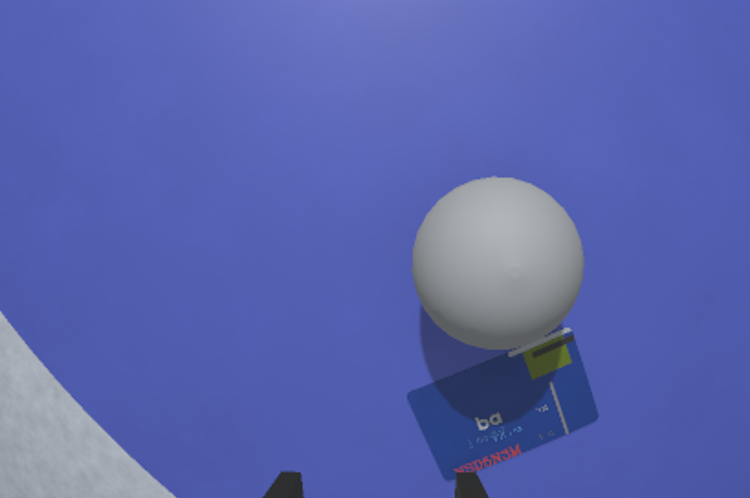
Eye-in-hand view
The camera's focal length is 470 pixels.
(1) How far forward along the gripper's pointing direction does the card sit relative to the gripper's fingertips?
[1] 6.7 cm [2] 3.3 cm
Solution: [1]
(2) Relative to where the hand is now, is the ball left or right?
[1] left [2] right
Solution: [2]
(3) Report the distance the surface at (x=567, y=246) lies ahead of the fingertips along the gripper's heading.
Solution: 0.9 cm
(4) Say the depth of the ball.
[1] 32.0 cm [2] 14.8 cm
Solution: [2]
